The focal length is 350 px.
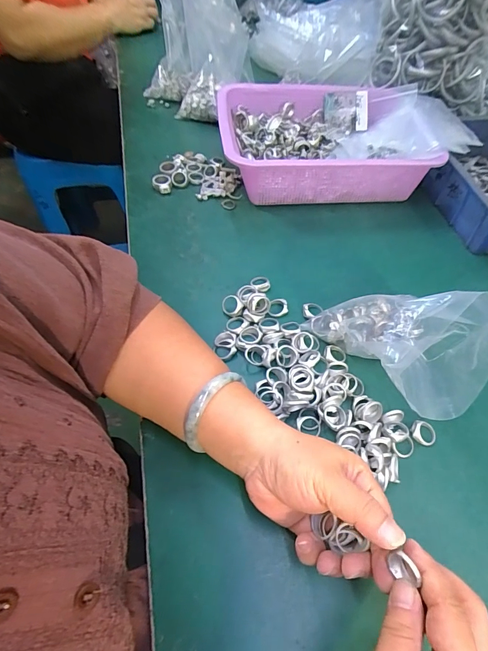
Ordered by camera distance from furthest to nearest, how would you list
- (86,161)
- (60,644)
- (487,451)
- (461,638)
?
(86,161)
(487,451)
(60,644)
(461,638)

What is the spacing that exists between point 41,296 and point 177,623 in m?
0.237

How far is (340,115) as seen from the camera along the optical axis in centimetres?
57.4

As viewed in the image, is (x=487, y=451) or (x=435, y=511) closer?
(x=435, y=511)

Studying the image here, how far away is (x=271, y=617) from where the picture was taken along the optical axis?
9.20 inches

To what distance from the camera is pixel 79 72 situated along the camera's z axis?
93.4 centimetres

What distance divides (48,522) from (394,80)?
74.2cm

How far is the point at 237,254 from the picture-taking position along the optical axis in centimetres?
45.6

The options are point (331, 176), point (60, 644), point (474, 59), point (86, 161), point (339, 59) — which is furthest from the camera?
point (86, 161)

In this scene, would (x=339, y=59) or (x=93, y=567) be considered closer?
(x=93, y=567)

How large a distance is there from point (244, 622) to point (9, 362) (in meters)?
0.229

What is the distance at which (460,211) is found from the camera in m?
0.463

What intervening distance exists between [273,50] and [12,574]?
85.4 centimetres

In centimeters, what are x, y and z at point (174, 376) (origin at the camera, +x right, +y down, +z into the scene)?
(-5.0, 4.3, 28.2)

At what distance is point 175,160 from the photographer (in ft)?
1.873

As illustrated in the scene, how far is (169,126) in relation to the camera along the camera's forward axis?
2.124 feet

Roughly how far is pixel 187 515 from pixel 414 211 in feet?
1.655

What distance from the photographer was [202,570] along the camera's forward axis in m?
0.254

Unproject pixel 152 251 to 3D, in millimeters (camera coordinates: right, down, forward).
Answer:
(-105, -87, 467)

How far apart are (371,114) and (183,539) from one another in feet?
2.153

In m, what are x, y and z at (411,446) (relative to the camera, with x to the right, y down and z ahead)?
(0.157, 0.115, 0.297)

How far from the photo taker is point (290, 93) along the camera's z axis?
1.828 feet

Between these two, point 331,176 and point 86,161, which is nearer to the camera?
point 331,176
